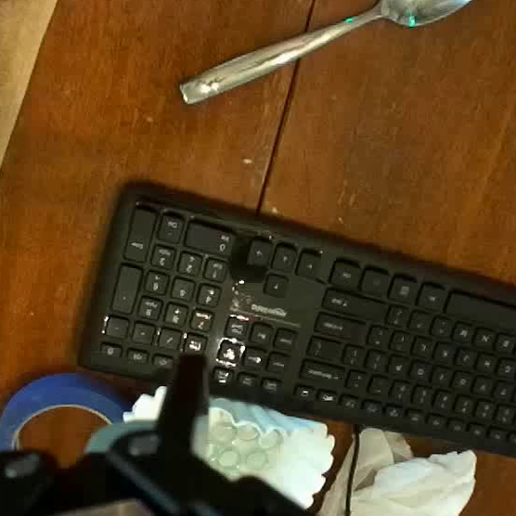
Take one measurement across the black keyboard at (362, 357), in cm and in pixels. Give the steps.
Physical span: about 13.4 cm
Edges: (345, 420), (391, 255)
Span in pixels = sqrt((391 - 345)^2 + (420 - 255)^2) = 171 px
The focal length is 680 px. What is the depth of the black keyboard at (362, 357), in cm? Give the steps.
Distance = focal length * physical span / span in pixels = 680 * 13.4 / 171 = 53.3 cm
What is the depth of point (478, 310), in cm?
52.7
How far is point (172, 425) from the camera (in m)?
0.125
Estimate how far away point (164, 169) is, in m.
0.470
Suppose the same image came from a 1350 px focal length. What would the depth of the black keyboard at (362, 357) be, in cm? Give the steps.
Distance = focal length * physical span / span in pixels = 1350 * 13.4 / 171 = 105.8 cm
